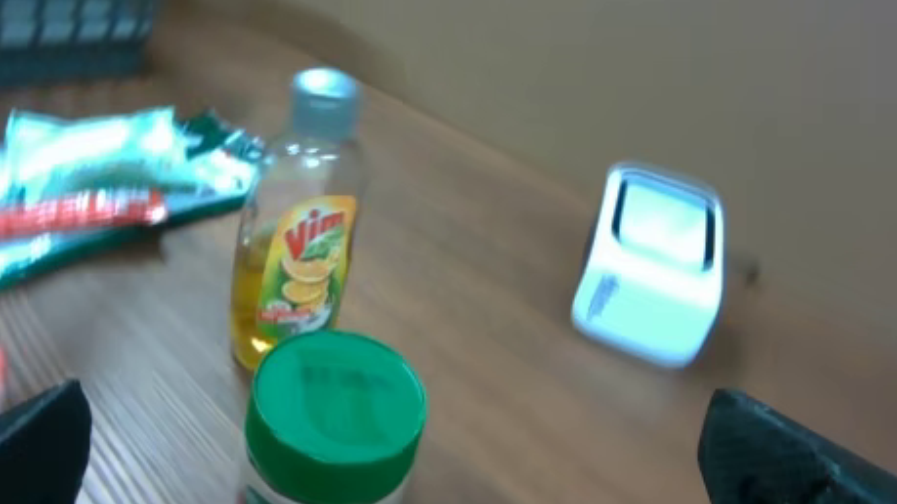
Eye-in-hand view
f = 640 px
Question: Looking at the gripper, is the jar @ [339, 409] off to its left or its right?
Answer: left

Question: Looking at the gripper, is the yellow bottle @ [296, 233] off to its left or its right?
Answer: left

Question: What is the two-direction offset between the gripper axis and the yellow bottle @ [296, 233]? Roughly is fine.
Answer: 0.05m left / 0.08m down

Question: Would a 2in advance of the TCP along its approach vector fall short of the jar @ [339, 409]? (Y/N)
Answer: Y

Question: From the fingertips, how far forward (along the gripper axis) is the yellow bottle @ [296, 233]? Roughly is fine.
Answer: 0.20m

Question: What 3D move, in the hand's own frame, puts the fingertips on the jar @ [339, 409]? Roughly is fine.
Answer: 0.02m left / 0.10m down / 0.10m forward

